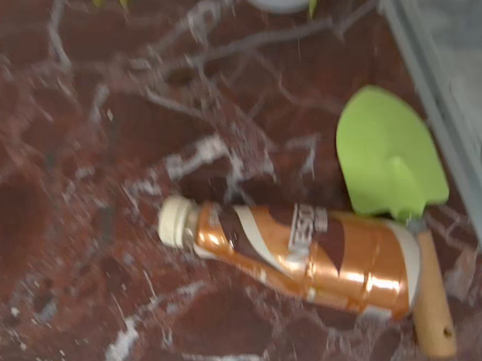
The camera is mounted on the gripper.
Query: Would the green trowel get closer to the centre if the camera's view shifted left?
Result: no
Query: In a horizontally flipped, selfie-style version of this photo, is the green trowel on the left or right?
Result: left
